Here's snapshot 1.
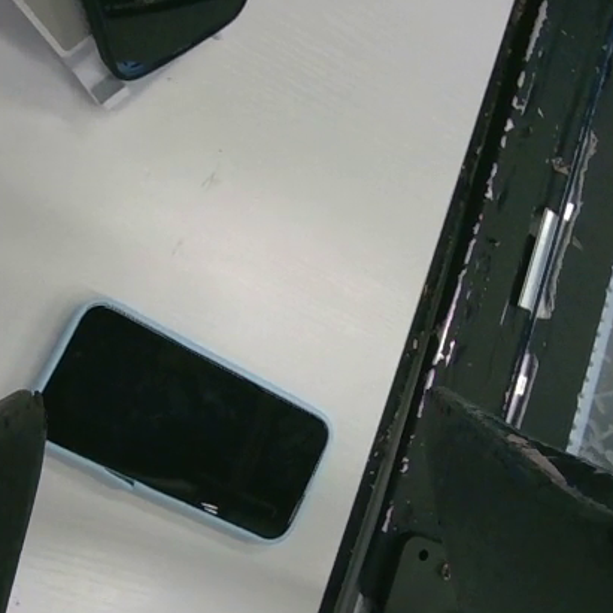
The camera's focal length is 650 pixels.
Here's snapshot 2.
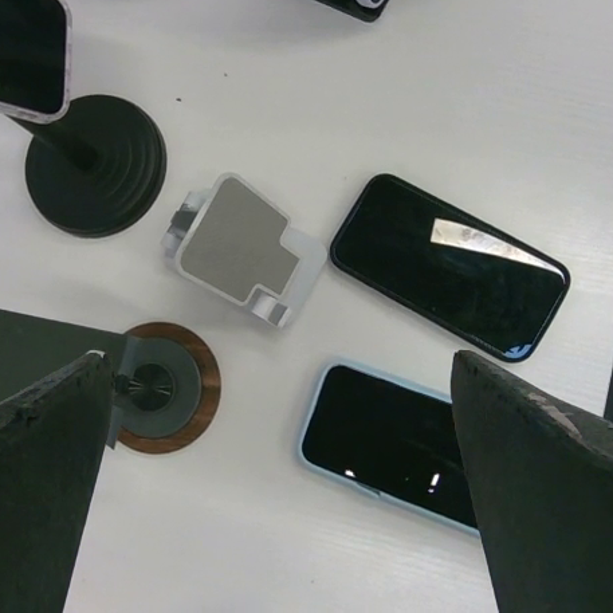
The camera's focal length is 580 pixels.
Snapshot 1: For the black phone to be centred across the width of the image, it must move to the right.
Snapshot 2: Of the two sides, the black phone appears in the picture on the right.
